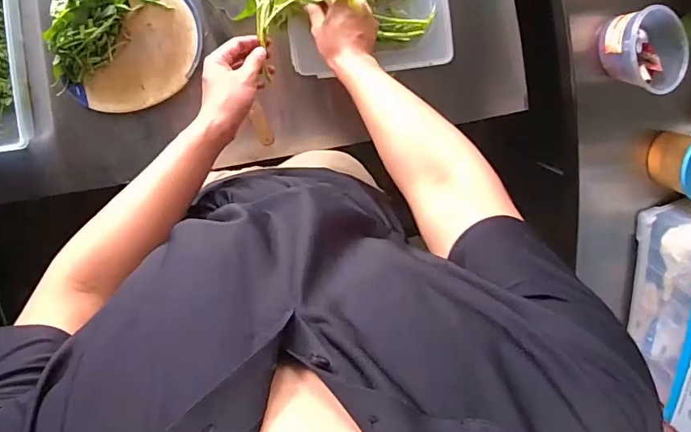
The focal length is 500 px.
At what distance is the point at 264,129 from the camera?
0.801 meters

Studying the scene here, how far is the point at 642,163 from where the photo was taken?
899 mm

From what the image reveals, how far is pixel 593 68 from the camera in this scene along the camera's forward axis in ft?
2.664

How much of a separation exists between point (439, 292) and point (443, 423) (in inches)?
4.52

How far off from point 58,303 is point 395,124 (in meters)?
0.399

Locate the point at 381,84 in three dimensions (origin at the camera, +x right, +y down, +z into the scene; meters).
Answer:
(0.046, -0.161, 0.601)

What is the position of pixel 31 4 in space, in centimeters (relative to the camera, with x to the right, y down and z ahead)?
(-56.9, -37.0, 71.3)

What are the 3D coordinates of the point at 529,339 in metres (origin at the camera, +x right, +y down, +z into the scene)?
(0.107, 0.074, 0.269)

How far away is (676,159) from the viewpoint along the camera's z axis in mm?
840

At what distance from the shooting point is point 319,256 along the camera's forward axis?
1.211 feet

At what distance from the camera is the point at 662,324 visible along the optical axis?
0.901 metres

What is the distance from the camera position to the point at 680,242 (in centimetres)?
80.2

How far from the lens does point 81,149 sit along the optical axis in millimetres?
763

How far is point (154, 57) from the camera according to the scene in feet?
2.438

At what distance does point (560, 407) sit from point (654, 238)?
833 mm
